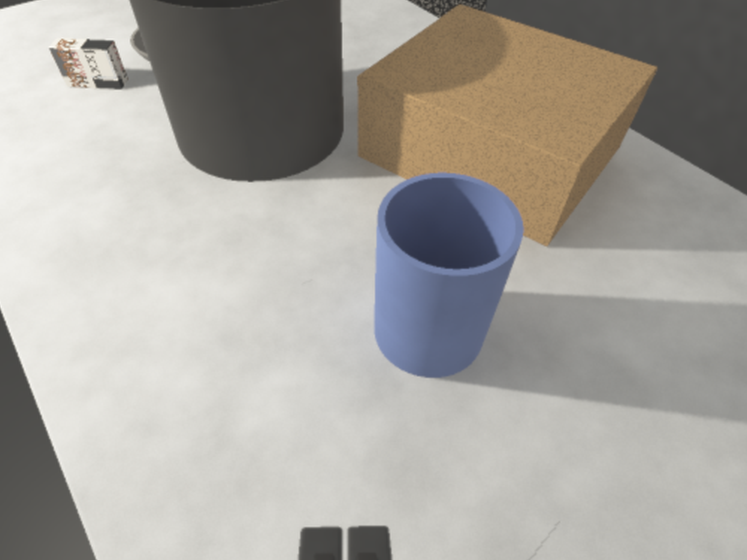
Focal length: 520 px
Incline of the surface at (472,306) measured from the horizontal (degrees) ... 89
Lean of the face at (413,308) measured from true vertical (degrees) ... 1
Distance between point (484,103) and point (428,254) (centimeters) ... 12.2
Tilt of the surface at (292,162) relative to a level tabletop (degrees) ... 90
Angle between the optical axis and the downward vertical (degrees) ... 39
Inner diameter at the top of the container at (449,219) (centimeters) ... 6.4
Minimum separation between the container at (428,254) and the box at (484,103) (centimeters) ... 7.7
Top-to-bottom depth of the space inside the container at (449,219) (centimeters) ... 9.3
